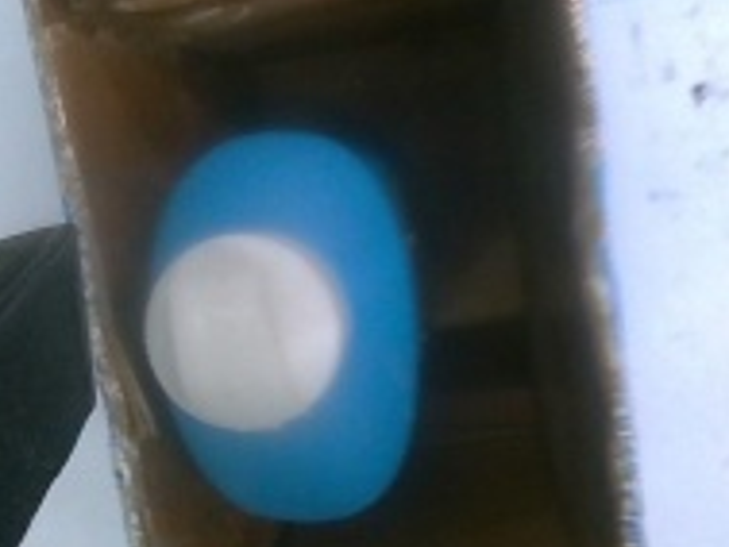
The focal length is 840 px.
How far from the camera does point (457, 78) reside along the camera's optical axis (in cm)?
31.4

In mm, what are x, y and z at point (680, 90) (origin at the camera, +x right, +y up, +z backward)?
(119, 69, -312)

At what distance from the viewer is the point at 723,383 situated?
0.33 meters

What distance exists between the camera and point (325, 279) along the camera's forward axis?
0.450ft

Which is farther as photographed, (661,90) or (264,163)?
(661,90)

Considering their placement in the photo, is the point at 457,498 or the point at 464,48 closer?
the point at 457,498

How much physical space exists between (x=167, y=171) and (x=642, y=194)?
18.9cm

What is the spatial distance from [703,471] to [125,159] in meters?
0.26

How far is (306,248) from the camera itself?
0.14 meters

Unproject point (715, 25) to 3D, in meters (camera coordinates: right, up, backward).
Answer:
(0.131, 0.093, -0.308)

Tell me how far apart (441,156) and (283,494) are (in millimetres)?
184

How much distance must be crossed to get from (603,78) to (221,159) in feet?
0.65

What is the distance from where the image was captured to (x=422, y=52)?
31.3 cm

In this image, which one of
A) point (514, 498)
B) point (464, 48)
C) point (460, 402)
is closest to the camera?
point (514, 498)

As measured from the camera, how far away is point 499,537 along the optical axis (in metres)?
0.24

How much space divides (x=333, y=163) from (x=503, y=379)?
19.1 cm

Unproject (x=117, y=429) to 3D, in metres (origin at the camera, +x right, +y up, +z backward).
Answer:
(-0.050, -0.032, -0.173)

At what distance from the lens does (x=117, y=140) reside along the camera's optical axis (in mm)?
184

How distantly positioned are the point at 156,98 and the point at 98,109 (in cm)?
3.5

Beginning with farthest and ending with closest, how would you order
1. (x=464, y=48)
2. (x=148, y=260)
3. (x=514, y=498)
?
1. (x=464, y=48)
2. (x=514, y=498)
3. (x=148, y=260)

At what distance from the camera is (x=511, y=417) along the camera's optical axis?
33.1 centimetres

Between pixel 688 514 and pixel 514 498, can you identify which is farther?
pixel 688 514

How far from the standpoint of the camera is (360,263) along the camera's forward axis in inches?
5.74
